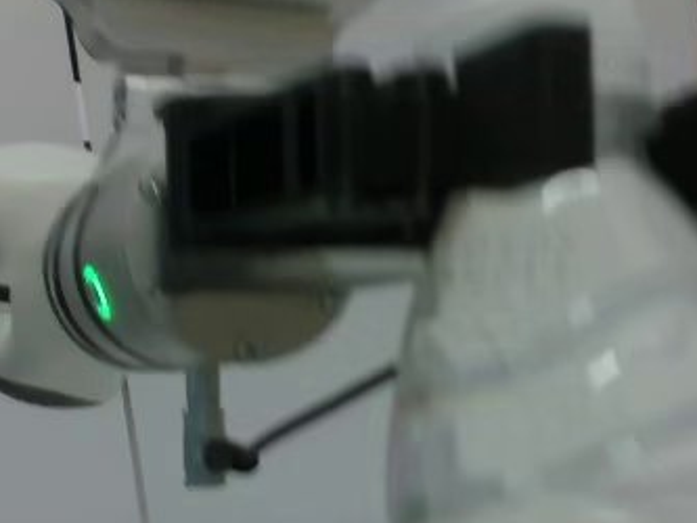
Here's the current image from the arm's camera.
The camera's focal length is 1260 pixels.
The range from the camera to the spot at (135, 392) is 79.8cm.
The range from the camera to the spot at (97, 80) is 78.2cm.
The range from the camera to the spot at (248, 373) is 81.1cm.
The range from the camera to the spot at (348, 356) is 82.4cm.
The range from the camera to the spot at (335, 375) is 82.3cm.
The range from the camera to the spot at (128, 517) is 79.6cm.
